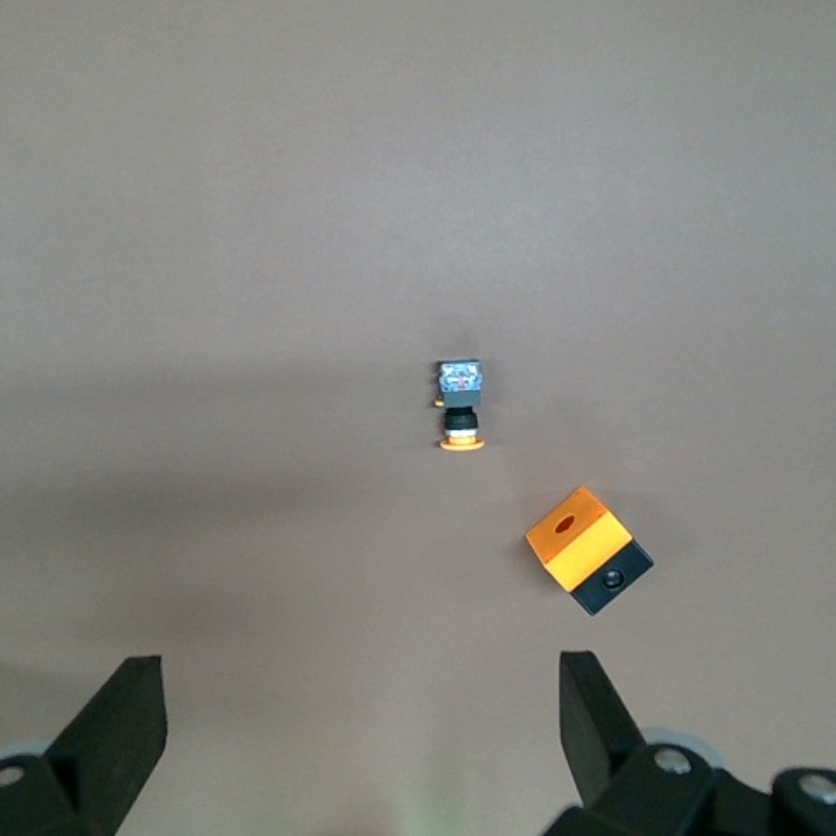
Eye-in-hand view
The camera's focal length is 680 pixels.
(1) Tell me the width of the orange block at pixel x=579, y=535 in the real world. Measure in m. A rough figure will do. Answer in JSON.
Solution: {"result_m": 0.07}
